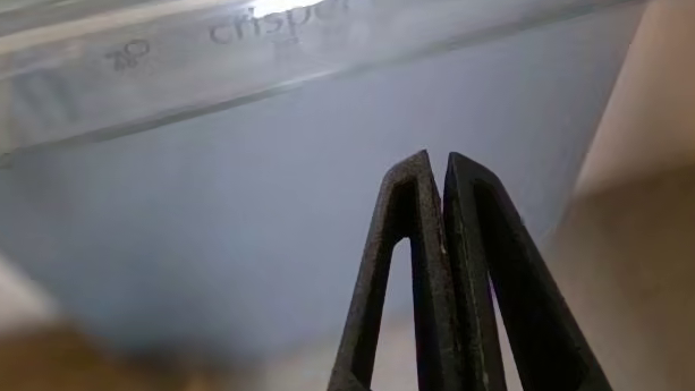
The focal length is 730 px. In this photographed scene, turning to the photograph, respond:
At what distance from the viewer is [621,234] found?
3.966 ft

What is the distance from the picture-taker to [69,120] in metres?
0.528

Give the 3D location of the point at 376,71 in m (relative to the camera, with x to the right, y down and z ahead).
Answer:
(0.024, -0.099, 0.586)

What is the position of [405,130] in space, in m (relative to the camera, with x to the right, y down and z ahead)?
(0.054, -0.060, 0.684)

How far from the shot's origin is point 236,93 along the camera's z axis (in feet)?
1.784

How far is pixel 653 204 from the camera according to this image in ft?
4.024

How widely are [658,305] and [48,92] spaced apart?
38.93 inches

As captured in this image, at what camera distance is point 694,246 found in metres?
1.190

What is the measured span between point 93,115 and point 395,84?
0.240 metres

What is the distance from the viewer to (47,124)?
0.525m

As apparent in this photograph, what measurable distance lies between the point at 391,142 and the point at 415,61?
116 millimetres

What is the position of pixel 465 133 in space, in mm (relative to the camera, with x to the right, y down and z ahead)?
(115, -61, 712)

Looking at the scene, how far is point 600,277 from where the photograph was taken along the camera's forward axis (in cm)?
118.0

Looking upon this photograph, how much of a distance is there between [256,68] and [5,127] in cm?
17.9

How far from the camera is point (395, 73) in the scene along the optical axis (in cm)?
60.1

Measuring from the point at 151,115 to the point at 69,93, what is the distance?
62mm

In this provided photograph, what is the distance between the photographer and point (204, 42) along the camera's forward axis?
501 mm
